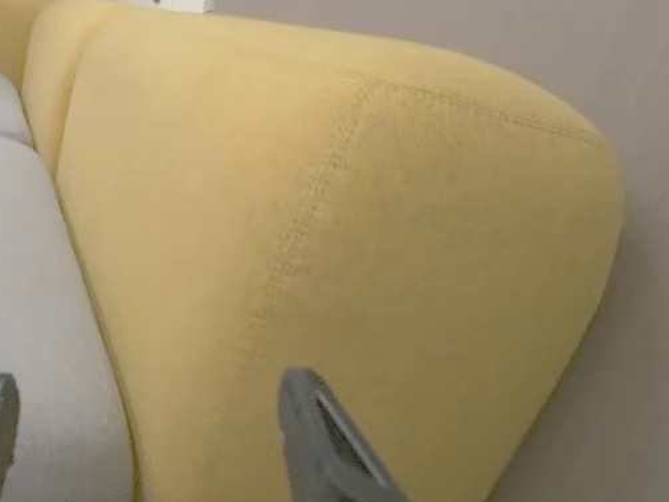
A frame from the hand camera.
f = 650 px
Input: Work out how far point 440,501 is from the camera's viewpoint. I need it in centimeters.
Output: I'd estimate 59 centimeters.
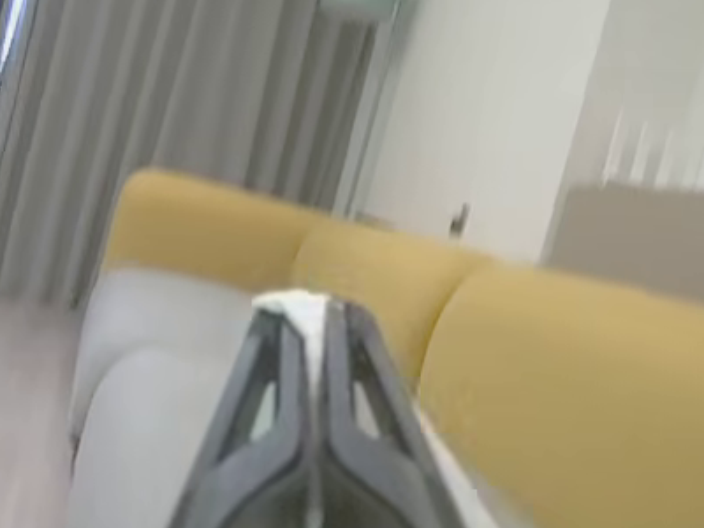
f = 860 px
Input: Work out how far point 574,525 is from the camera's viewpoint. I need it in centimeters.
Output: I'd estimate 113 centimeters.
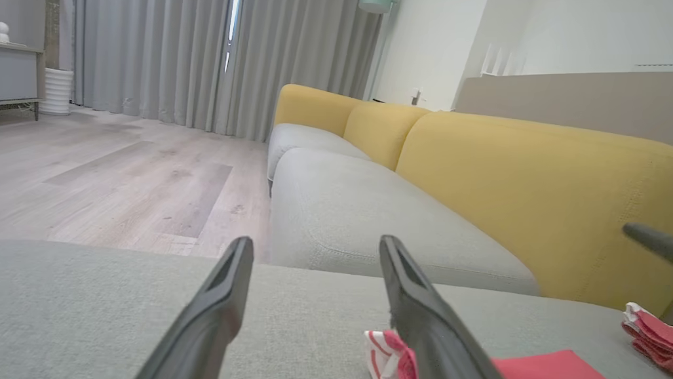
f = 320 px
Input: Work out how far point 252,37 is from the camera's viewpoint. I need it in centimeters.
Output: I'd estimate 333 centimeters.
